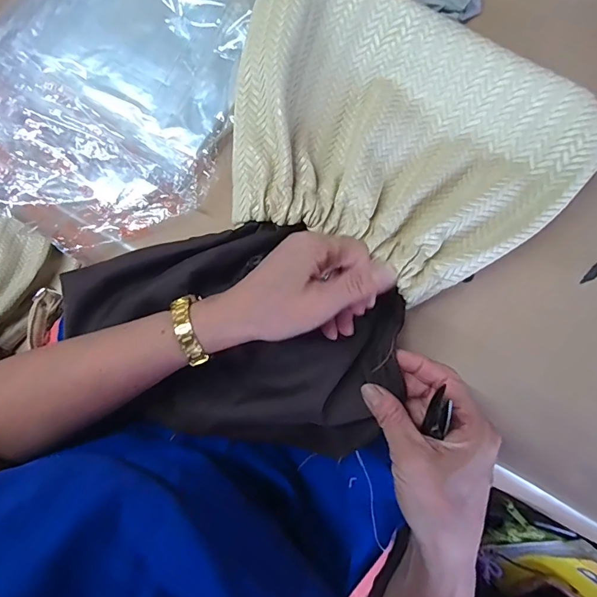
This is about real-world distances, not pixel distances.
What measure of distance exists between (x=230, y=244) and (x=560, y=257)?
0.966 ft

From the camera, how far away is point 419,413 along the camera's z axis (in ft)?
1.122

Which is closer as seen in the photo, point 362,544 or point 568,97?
point 568,97

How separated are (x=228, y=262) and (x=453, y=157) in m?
0.219

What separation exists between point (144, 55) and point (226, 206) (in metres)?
0.176

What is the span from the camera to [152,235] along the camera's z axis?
37.3 centimetres

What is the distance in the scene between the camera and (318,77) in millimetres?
367

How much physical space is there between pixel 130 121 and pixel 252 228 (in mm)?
167

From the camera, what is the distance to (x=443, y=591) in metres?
0.298

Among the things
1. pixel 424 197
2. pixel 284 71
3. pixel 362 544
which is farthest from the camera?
pixel 362 544

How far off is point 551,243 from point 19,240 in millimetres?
716

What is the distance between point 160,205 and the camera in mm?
368

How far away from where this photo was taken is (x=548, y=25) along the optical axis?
0.433m

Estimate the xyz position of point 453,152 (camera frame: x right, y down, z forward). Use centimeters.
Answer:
(13.5, -13.2, 37.9)

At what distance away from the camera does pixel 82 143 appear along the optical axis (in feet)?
1.174

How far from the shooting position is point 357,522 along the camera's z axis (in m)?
0.444

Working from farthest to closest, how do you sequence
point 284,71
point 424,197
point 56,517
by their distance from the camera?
point 424,197
point 284,71
point 56,517

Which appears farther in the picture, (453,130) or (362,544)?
(362,544)

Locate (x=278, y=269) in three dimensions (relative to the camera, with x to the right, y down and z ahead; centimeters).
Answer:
(-1.6, -2.3, 30.3)

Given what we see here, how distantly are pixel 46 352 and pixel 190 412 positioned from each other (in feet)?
0.416

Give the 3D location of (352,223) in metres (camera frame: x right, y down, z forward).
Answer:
(0.043, -0.064, 0.352)

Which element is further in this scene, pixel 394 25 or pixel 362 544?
pixel 362 544

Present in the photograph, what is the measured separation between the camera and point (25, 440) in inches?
11.04
